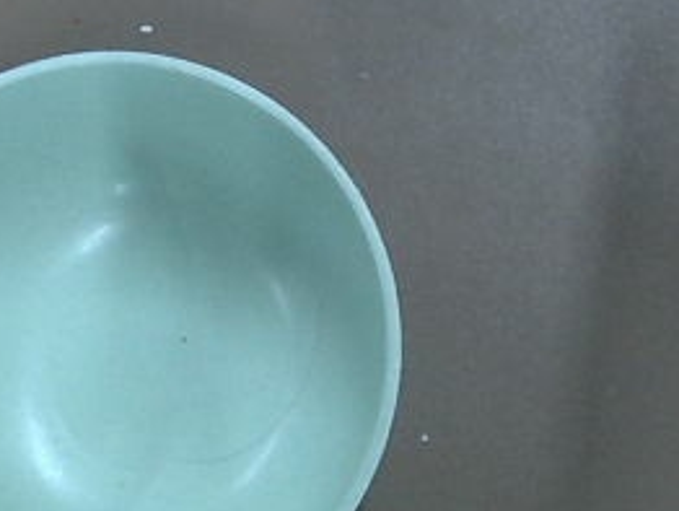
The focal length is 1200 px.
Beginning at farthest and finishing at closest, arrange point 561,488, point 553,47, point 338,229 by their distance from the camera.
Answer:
point 553,47, point 561,488, point 338,229

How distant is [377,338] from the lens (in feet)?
0.850

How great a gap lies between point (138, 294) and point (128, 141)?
0.142ft

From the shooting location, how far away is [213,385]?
1.012 ft

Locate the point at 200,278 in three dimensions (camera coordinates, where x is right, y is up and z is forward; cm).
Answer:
(-3.6, -0.6, 31.3)

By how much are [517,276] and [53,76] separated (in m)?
0.126

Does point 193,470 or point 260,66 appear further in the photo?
point 260,66

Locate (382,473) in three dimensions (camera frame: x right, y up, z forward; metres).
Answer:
(0.011, -0.056, 0.305)

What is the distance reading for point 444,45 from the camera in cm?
32.4

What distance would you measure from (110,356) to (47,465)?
3.2 cm

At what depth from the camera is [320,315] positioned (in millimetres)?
297

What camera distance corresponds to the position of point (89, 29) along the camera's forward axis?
1.096 ft

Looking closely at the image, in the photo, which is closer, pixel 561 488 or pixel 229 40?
pixel 561 488

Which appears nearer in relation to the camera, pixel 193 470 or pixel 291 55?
pixel 193 470

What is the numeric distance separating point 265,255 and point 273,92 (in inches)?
1.93

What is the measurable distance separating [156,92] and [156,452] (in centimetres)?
9.3

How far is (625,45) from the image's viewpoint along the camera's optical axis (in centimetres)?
32.0

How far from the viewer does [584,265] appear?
1.018ft

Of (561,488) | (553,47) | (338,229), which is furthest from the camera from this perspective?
(553,47)

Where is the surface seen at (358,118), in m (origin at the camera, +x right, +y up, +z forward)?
(0.005, 0.036, 0.323)

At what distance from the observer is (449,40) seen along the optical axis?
324 millimetres

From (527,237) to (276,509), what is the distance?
0.314 feet

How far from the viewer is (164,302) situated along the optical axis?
0.313m
